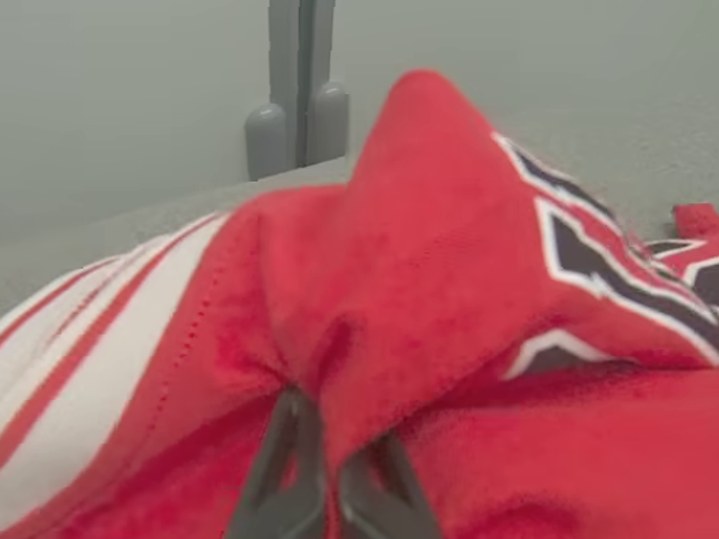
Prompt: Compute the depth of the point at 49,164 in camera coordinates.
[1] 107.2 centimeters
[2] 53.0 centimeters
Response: 2

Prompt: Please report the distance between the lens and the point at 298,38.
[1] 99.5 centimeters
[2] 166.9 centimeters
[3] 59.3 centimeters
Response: 3

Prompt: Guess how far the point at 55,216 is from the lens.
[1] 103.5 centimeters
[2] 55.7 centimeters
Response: 2

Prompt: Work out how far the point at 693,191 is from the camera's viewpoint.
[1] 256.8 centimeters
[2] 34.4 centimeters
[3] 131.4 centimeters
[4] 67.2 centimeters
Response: 2

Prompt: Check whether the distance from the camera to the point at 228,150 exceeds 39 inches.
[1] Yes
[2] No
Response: 2

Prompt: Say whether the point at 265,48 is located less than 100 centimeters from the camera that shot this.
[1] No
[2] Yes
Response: 2

